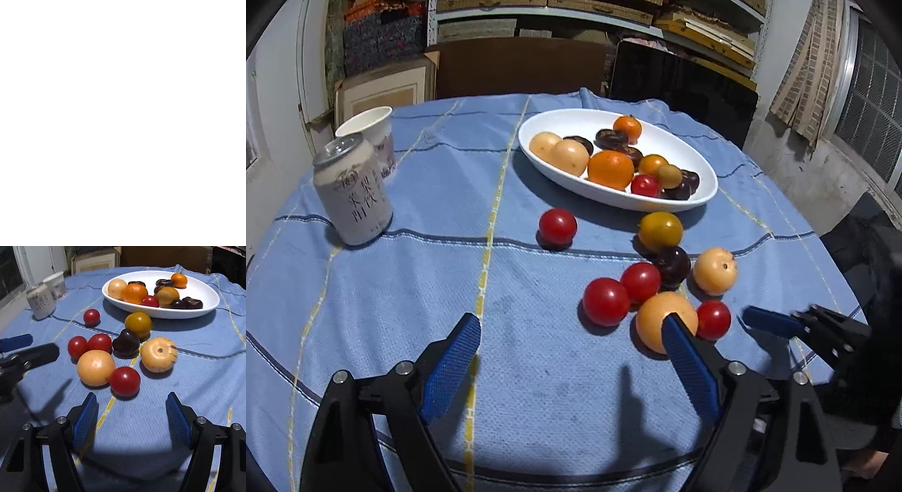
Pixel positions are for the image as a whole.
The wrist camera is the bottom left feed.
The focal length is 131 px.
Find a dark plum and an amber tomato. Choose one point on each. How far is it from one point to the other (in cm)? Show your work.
Dark plum: pixel (126, 343), depth ≈ 15.0 cm
Amber tomato: pixel (138, 324), depth ≈ 16.2 cm
Offset across the image ≈ 3.1 cm
Depth offset = 16.2 − 15.0 = 1.2 cm
Total distance = √(offset across the image² + depth offset²) = √(3.1² + 1.2²) = 3.3 cm
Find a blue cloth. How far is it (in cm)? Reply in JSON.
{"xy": [227, 335], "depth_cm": 17.8}
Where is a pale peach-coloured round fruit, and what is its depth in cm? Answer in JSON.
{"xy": [96, 368], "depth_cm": 12.8}
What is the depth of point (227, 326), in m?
0.193
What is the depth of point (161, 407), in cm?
12.3
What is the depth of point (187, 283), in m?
0.288
